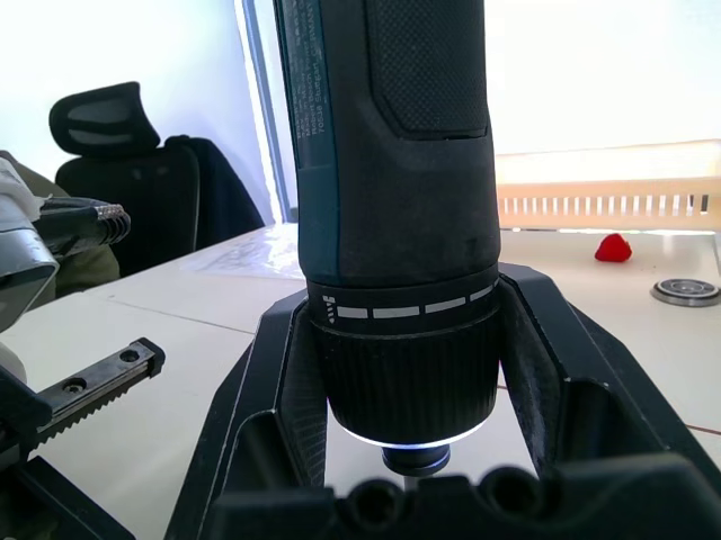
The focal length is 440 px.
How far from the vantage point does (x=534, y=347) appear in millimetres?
66

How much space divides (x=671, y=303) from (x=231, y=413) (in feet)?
1.275

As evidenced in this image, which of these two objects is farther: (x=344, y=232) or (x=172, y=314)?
(x=172, y=314)

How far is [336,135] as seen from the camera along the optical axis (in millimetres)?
69

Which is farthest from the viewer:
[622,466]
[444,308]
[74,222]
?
[74,222]

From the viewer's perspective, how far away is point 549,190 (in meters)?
0.521

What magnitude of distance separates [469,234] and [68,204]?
0.122 m

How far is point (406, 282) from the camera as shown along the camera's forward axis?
0.070 meters

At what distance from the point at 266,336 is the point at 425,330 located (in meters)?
0.027

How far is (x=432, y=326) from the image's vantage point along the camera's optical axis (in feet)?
0.239

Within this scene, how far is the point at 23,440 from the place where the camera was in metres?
0.102

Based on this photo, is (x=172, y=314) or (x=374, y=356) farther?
(x=172, y=314)

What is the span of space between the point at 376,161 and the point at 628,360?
0.047m

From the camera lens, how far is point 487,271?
7.6 centimetres

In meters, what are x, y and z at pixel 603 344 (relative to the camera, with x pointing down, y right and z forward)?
(0.011, 0.035, 0.064)

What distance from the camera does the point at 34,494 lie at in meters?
0.117

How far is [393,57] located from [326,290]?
0.038 metres

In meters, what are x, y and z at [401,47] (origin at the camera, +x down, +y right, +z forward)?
(-0.032, 0.006, 0.065)

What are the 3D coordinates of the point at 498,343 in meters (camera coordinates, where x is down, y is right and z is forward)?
(0.015, 0.026, 0.085)

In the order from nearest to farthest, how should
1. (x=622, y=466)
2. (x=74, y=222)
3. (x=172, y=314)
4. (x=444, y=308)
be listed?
1. (x=622, y=466)
2. (x=444, y=308)
3. (x=74, y=222)
4. (x=172, y=314)

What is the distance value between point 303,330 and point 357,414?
0.020 m

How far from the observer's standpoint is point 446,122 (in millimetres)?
68

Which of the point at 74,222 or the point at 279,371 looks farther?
the point at 74,222
